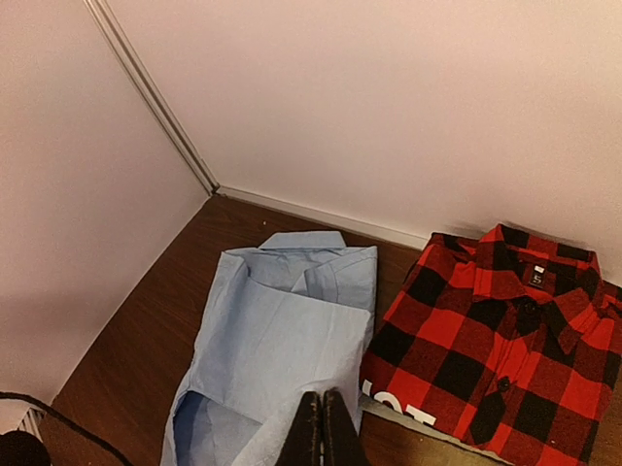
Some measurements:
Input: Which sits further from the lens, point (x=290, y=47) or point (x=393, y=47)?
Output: Point (x=290, y=47).
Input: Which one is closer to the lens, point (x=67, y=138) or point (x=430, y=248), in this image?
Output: Point (x=430, y=248).
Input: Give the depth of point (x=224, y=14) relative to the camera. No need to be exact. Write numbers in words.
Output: Fourteen inches.
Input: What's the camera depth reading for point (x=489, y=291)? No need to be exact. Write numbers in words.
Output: Twelve inches.
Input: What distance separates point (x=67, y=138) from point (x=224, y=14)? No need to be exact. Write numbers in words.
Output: Fifteen inches.
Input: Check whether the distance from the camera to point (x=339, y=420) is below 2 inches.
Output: No.
